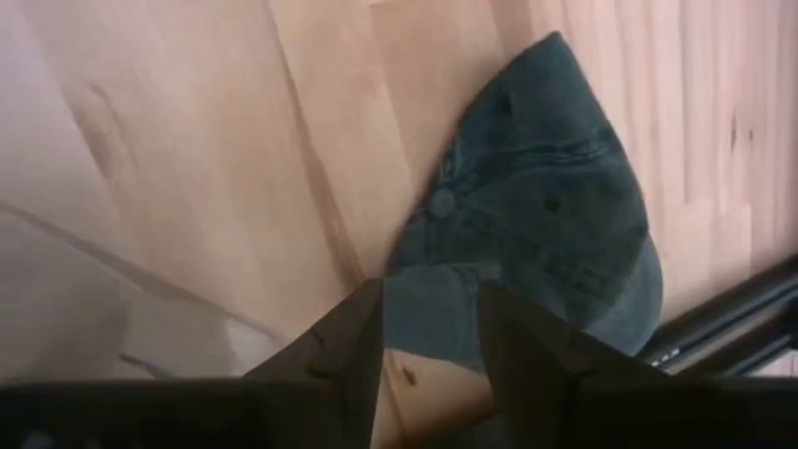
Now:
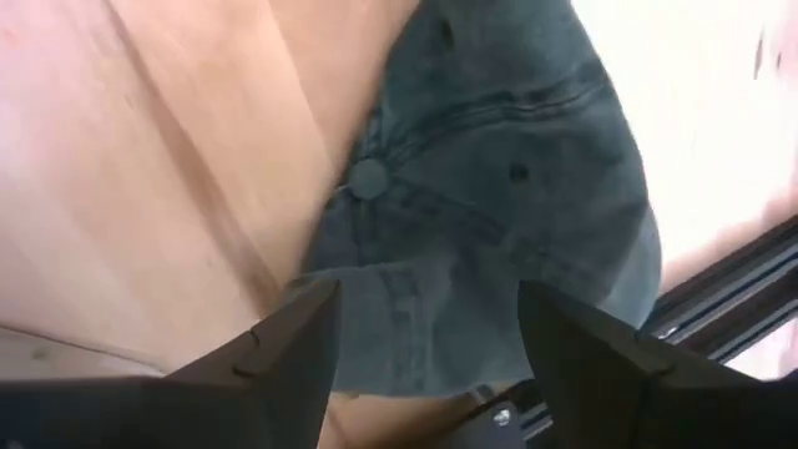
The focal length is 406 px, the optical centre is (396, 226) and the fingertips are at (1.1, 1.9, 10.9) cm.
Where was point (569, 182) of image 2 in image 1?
[590, 212]
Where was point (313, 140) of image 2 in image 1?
[404, 173]
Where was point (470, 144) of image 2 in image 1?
[517, 181]
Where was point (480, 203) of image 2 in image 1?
[522, 226]
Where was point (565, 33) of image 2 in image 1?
[589, 107]
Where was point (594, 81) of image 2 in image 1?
[608, 140]
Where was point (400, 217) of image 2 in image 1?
[463, 232]
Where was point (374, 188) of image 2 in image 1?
[445, 210]
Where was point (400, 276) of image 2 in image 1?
[466, 272]
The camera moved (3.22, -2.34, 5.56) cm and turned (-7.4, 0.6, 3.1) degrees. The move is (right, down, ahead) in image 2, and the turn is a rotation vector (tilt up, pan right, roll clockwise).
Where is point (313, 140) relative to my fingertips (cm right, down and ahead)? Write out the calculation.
Same point in image 1: (404, 173)
Lens distortion: small
With the camera's turn undone = (404, 173) rotated by (7.4, -0.6, -3.1) degrees = (395, 118)
Shift in x = 395 - 313 = 82 px
Pixels from centre = 395 - 396 = -1 px
Depth = (focal length × move right - pixels from centre × move ahead) / shift = (406 × 3.22 - (-1) × 5.56) / 82 = (1307.32 - (-5.56)) / 82 = 1312.88 / 82 = 16.0 cm
Right of the camera = (x - centre x) × depth / focal length = (313 - 396) × 16.0 / 406 = -3.3 cm
Down from the camera = (y - centre y) × depth / focal length = (140 - 226) × 16.0 / 406 = -3.4 cm
From the fingertips = (right, down, depth) - fingertips = (-3.3, -3.4, 16.0) - (1.1, 1.9, 10.9) = (-4.4, -5.3, 5.1) cm
Between the fingers? no
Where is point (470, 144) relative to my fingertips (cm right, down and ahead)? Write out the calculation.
Same point in image 1: (517, 181)
Lens distortion: small
With the camera's turn undone = (517, 181) rotated by (7.4, -0.6, -3.1) degrees = (511, 121)
Shift in x = 511 - 470 = 41 px
Pixels from centre = 511 - 396 = 115 px
Depth = (focal length × move right - pixels from centre × move ahead) / shift = (406 × 3.22 - 115 × 5.56) / 41 = (1307.32 - 639.4) / 41 = 667.92 / 41 = 16.3 cm
Right of the camera = (x - centre x) × depth / focal length = (470 - 396) × 16.3 / 406 = 3.0 cm
Down from the camera = (y - centre y) × depth / focal length = (144 - 226) × 16.3 / 406 = -3.3 cm
From the fingertips = (right, down, depth) - fingertips = (3.0, -3.3, 16.3) - (1.1, 1.9, 10.9) = (1.9, -5.2, 5.4) cm
Between the fingers? no
